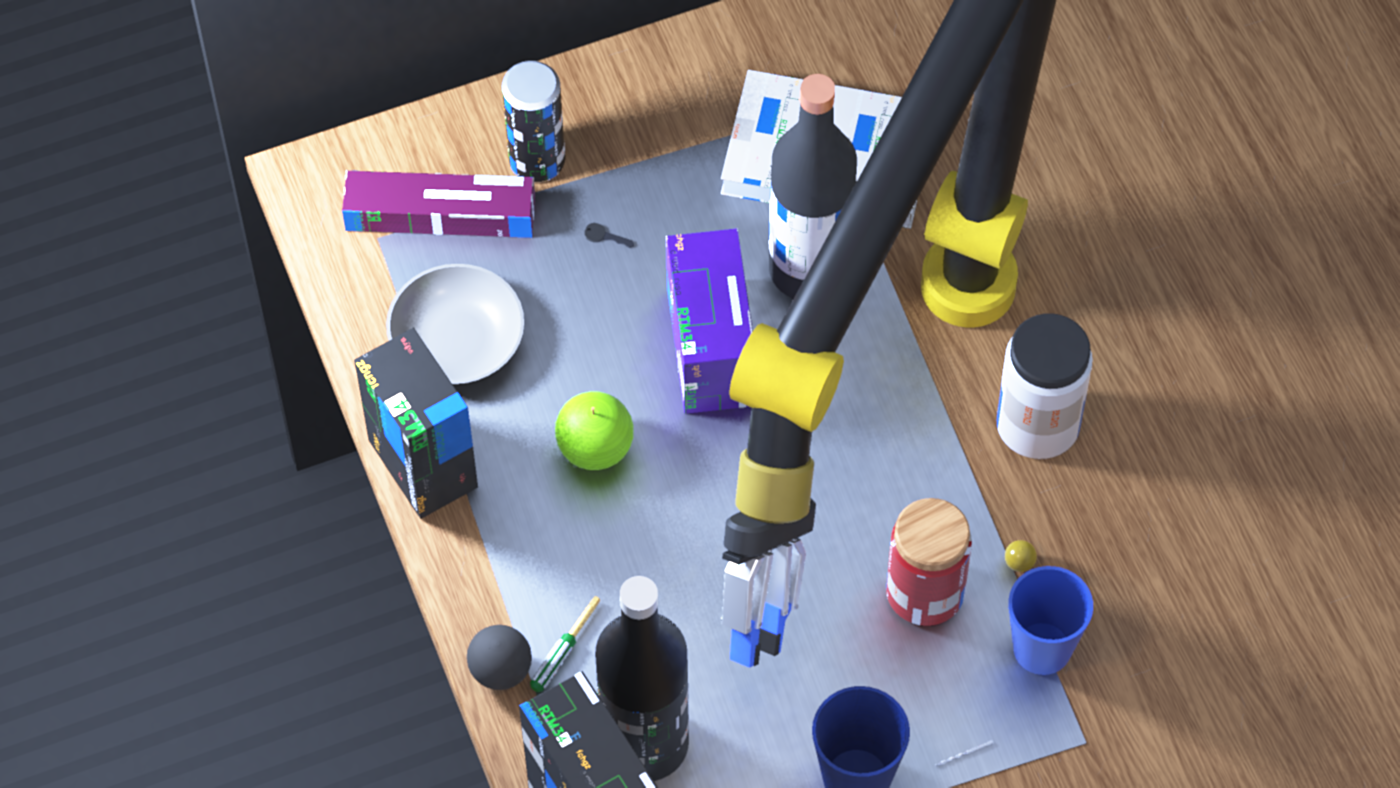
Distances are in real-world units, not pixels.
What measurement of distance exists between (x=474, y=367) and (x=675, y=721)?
445mm

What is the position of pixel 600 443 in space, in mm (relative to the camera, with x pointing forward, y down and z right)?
(3267, 44, -88)

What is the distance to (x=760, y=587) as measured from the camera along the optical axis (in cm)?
304.0

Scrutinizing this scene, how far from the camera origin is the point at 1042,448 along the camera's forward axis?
3.298m

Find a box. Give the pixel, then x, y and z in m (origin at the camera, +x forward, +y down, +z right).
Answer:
[438,204], at (3.407, -0.175, -0.241)

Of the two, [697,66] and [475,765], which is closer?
[697,66]

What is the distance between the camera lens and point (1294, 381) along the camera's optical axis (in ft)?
11.019

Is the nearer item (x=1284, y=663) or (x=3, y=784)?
(x=1284, y=663)

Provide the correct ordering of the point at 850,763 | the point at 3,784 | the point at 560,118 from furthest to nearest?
the point at 3,784, the point at 560,118, the point at 850,763

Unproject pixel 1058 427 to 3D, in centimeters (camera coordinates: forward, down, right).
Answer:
(326.6, 3.0, 31.7)

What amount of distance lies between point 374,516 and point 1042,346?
1.115 meters

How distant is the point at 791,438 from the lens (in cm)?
298.8

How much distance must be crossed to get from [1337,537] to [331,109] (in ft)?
3.393

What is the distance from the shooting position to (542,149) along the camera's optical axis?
3408 mm

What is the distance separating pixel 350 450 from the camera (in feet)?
13.534

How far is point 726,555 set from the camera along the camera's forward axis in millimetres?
3011

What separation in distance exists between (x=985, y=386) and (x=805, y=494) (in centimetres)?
39.5

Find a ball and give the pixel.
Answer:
(499, 657)

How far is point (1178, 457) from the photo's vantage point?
3.322 meters
